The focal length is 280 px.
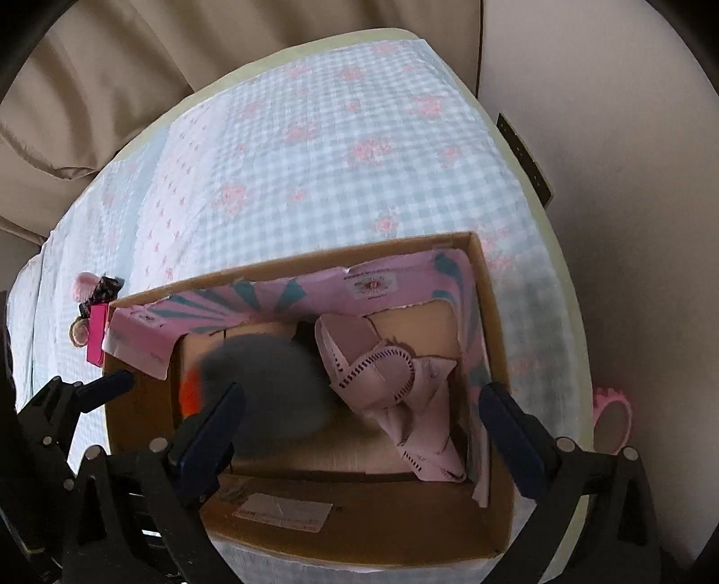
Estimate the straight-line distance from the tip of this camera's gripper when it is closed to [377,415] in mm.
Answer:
53

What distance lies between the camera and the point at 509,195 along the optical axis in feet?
0.679

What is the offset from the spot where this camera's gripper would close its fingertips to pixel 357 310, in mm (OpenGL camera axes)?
(-3, 32, -65)

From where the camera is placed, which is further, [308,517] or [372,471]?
[372,471]

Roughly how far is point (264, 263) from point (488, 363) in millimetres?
119

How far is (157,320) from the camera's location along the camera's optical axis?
197mm

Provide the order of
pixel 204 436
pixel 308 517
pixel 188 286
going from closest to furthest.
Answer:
pixel 204 436 < pixel 308 517 < pixel 188 286

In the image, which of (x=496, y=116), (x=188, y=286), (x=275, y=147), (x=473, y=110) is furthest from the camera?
(x=496, y=116)

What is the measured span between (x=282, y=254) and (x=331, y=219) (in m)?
0.055

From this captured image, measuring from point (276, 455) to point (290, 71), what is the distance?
0.545m

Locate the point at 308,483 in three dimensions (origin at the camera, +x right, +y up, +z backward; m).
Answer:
(-0.041, -0.140, -0.181)

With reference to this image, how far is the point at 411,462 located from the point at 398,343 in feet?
0.284

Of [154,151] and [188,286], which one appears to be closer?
[188,286]

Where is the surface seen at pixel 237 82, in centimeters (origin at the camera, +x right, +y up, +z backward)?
(-24.0, 43.2, -37.1)

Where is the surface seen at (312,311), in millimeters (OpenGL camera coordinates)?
(-34, -5, -192)

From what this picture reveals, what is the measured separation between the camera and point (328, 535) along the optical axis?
10.9 cm

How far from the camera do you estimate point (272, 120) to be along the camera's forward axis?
30.6cm

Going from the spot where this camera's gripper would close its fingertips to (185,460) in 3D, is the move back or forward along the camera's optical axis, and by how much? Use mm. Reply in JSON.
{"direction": "back", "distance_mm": 73}

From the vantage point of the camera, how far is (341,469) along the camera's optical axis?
0.184 metres

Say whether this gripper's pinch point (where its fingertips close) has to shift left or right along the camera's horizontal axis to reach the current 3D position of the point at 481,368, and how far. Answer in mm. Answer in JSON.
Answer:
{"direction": "right", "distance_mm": 56}

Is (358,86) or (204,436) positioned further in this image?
(358,86)

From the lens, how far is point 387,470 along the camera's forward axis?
17.6 cm

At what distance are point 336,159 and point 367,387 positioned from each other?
0.737 ft

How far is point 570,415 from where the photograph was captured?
147mm

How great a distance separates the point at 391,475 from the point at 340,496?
4.1 cm

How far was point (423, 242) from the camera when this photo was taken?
0.125 meters

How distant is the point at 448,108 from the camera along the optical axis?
25.1cm
